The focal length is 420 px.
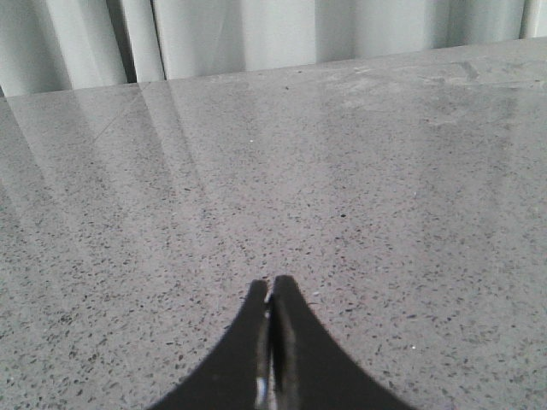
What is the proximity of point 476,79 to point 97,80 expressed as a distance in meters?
0.54

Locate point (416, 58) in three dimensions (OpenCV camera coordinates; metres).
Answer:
(0.196, -0.193, 0.591)

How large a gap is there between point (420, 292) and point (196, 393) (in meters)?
0.17

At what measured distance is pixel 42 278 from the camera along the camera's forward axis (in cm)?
26.2

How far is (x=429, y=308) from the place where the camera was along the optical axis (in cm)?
20.4

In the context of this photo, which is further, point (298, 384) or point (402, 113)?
point (402, 113)

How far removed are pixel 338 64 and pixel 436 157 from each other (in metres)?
0.33

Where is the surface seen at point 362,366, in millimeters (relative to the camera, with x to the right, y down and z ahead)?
(37, 74, 182)

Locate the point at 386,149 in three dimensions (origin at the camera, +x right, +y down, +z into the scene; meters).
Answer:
(0.094, -0.040, 0.358)

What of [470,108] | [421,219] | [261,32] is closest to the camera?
[421,219]

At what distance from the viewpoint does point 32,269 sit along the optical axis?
271 mm

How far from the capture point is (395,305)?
0.21 meters

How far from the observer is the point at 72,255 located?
0.914 feet

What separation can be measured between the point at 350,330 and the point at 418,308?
0.04 m

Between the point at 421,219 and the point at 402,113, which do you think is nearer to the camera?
the point at 421,219

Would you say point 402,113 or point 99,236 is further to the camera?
point 402,113

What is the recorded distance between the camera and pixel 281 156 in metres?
0.37

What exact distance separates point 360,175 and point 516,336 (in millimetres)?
164

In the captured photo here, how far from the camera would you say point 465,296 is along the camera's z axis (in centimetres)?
20.8

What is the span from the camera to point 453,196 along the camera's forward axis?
284 millimetres

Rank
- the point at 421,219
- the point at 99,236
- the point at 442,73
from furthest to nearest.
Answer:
the point at 442,73, the point at 99,236, the point at 421,219

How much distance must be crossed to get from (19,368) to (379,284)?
0.601 ft

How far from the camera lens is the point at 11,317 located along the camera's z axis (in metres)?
0.23
